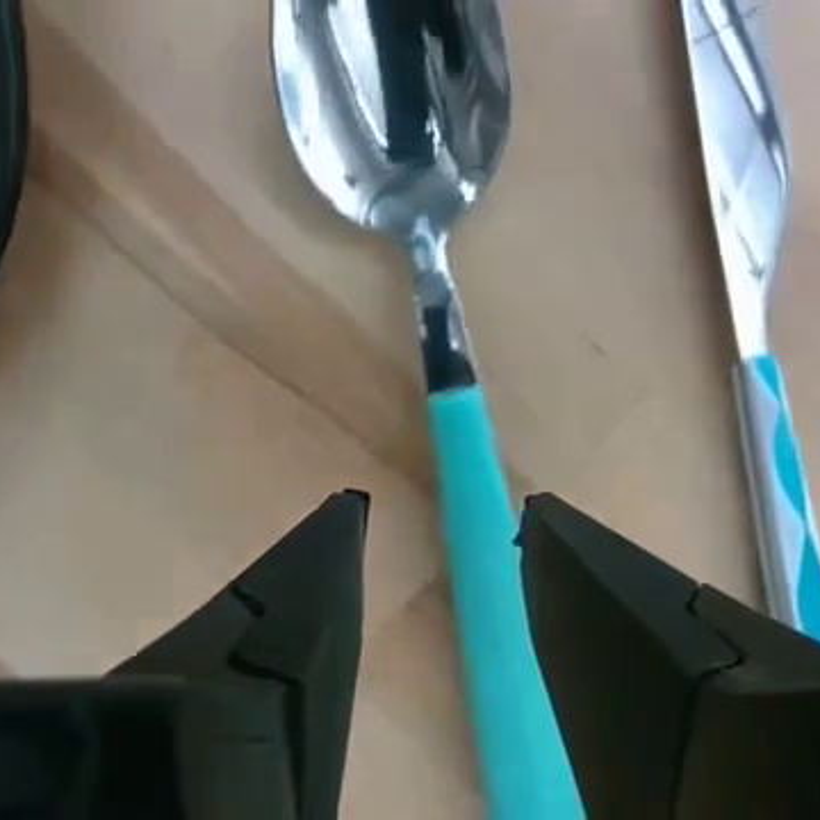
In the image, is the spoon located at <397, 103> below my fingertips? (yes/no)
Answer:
No.
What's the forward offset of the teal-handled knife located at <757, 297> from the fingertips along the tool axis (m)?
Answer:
About 0.038 m, forward only.
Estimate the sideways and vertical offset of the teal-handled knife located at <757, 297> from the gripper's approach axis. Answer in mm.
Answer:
In the gripper's own frame, pointing the fingers straight at the teal-handled knife located at <757, 297> calls for a shift of 58 mm right and 27 mm up.
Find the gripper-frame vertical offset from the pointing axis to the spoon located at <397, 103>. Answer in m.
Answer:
The gripper's vertical error to the spoon located at <397, 103>, expressed in its own frame, is 0.060 m up.
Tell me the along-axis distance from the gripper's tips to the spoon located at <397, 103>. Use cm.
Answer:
3.6 cm forward.
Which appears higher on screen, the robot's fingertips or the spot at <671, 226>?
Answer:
The spot at <671, 226> is higher in the photo.
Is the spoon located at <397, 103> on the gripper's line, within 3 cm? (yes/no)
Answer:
no
